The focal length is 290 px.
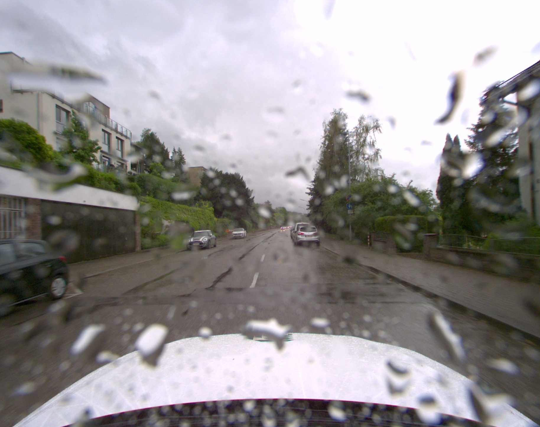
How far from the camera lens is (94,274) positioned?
34.4 feet

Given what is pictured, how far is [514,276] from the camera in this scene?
710cm

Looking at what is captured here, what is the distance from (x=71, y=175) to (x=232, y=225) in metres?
46.2

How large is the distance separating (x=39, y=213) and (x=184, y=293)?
27.9ft

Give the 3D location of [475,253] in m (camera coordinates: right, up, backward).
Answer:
(6.05, -1.18, -8.52)

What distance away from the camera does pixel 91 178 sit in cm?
1511

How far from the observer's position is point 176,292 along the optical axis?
21.3 ft

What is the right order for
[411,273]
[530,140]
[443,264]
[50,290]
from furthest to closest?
[530,140] → [443,264] → [411,273] → [50,290]

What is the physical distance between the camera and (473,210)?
15.6m

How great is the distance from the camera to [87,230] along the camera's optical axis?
1390cm

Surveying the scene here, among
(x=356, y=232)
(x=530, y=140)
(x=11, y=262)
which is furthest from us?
(x=356, y=232)

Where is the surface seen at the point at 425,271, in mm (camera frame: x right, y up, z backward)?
(4497, -1685, -8353)

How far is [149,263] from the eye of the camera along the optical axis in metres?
13.0

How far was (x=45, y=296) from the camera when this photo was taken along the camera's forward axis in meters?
6.14

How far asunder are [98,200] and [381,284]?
47.1ft

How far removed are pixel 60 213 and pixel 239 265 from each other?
8324 mm

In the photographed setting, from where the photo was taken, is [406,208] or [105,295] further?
[406,208]

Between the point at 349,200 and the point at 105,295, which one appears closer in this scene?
the point at 105,295

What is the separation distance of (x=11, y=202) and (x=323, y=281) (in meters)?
11.3

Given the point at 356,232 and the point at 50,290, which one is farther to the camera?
the point at 356,232

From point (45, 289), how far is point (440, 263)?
11118 millimetres

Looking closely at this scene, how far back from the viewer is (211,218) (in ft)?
147

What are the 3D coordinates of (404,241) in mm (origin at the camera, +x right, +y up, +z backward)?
(6722, -1412, -14449)
